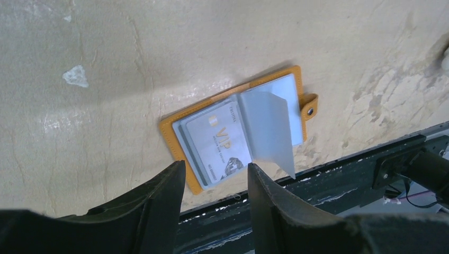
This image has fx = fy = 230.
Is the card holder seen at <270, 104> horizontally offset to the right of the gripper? Yes
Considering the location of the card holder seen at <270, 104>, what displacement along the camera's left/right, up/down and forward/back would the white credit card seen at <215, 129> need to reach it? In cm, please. Right by 5.5 centimetres, then up by 2.5 centimetres, then back by 0.6 centimetres
